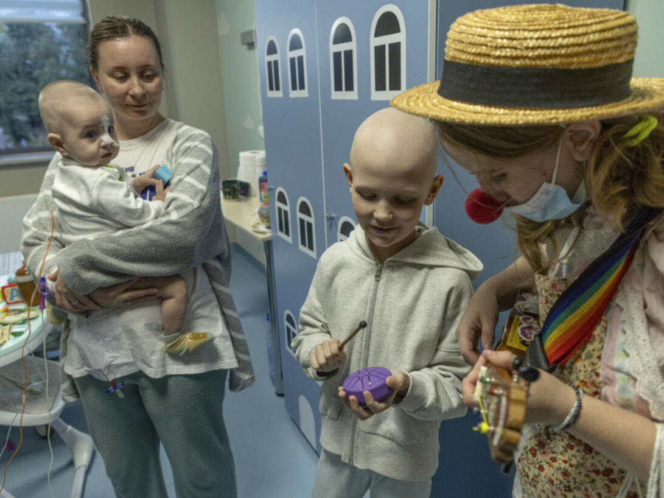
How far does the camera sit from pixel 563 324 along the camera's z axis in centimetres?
72

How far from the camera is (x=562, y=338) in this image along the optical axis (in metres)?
0.72

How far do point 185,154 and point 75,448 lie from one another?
1.59 meters

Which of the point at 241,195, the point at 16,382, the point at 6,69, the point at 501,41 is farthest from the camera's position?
the point at 6,69

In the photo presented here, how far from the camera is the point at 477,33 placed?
2.04 feet

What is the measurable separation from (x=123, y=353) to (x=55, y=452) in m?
1.38

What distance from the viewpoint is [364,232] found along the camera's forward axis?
110 cm

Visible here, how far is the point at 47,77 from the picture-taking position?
441 cm

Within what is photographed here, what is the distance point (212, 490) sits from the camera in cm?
143

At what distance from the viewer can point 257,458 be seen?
214cm

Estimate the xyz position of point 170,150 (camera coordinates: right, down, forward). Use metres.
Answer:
(-0.43, -0.26, 1.31)

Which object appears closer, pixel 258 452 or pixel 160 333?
pixel 160 333

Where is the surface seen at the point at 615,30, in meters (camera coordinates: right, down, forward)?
(0.34, -0.26, 0.59)

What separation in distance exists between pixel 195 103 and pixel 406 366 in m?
4.05

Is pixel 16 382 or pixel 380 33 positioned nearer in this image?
pixel 380 33

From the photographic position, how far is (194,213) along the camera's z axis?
3.91 ft

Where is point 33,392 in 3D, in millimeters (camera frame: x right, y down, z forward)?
(-1255, 605, 2047)

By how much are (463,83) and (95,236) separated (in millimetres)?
965

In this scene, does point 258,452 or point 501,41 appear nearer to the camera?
point 501,41

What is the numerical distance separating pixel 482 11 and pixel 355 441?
2.86 ft

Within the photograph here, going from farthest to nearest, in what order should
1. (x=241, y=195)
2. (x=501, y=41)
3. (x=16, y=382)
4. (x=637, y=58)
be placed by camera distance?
1. (x=241, y=195)
2. (x=16, y=382)
3. (x=637, y=58)
4. (x=501, y=41)

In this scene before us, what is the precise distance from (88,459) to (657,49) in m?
2.46

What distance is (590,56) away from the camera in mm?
580
